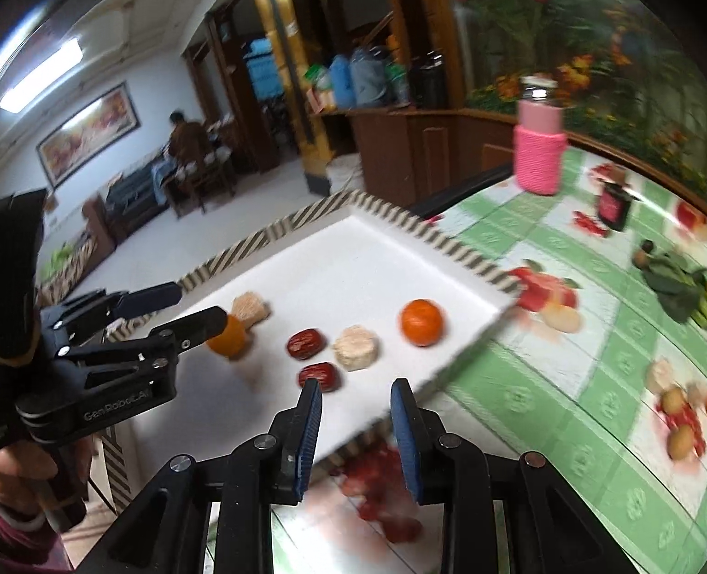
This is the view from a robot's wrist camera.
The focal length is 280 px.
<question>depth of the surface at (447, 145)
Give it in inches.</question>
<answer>48.8 in</answer>
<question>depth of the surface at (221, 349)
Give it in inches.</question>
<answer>7.9 in</answer>
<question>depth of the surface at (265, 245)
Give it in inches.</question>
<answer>11.4 in</answer>
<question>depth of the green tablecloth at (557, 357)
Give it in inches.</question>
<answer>6.8 in</answer>
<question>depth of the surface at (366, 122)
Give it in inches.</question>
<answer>53.7 in</answer>
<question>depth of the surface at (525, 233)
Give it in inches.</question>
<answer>11.4 in</answer>
